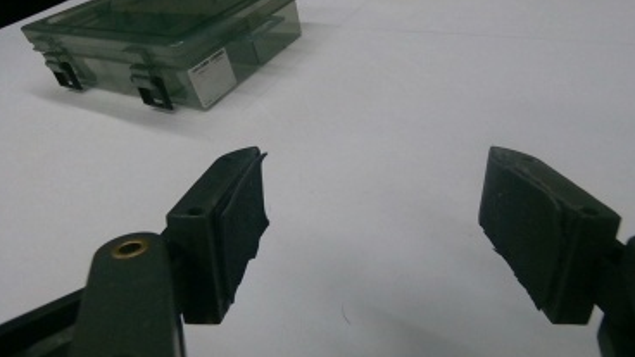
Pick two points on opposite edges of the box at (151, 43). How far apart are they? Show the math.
Real size ≈ 20.9 cm
Endpoints: (33, 43), (289, 43)
Size in pixels = 289 - 33 = 256 px
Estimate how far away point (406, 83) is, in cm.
24.5
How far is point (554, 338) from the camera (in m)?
0.119
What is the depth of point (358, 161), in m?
0.196
